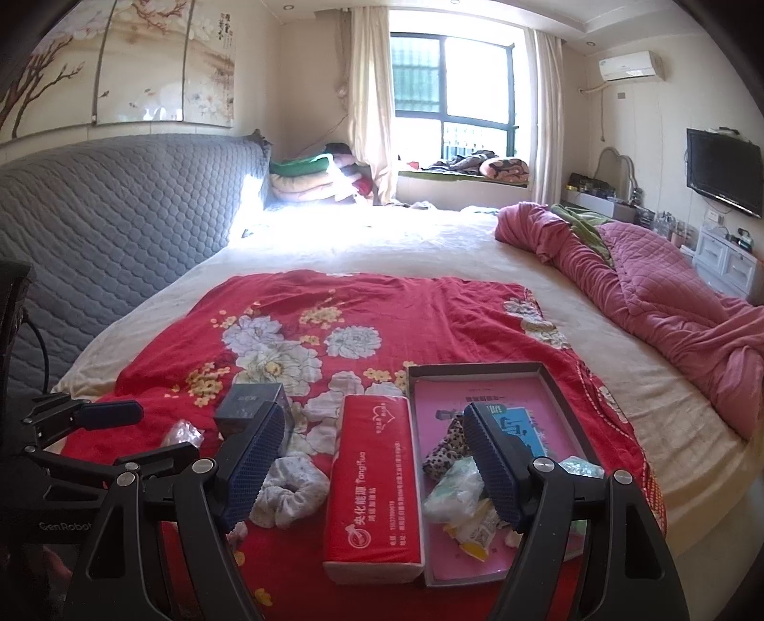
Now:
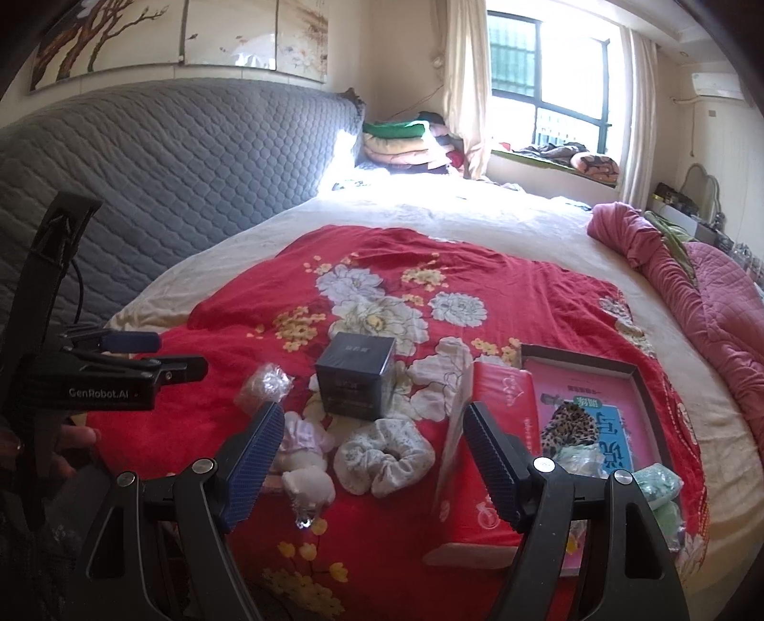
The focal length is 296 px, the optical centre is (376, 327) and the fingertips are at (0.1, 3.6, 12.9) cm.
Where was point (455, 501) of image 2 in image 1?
[330, 525]
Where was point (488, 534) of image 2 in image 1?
[361, 553]
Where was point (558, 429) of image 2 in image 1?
[452, 443]
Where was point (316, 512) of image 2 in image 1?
[233, 546]
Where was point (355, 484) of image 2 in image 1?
[263, 518]
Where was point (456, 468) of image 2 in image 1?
[330, 496]
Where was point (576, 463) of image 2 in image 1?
[462, 475]
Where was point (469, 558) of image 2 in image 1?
[358, 575]
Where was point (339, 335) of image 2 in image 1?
[235, 386]
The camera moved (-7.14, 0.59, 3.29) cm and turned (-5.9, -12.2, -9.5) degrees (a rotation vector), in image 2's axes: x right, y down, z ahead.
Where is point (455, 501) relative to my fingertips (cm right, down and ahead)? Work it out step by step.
In image 1: (330, 525)
Lens distortion: too large to triangulate
Depth by eye ≈ 17.1 cm
Right of the camera ≈ 5.4 cm
Down from the camera ≈ 11.9 cm
From the fingertips = (right, down, depth) - fingertips = (5.4, 11.9, 17.1) - (0.1, 3.6, 12.9) = (5.3, 8.3, 4.2) cm
Is that point where the fingertips would close? no
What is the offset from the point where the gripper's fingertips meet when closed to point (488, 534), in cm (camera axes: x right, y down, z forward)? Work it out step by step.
In image 1: (361, 553)
Lens distortion: too large to triangulate
Depth by eye ≈ 14.5 cm
Right of the camera ≈ 7.2 cm
Down from the camera ≈ 13.3 cm
From the fingertips = (right, down, depth) - fingertips = (7.2, 13.3, 14.5) - (0.1, 3.6, 12.9) = (7.1, 9.7, 1.6) cm
Is that point where the fingertips would close? no
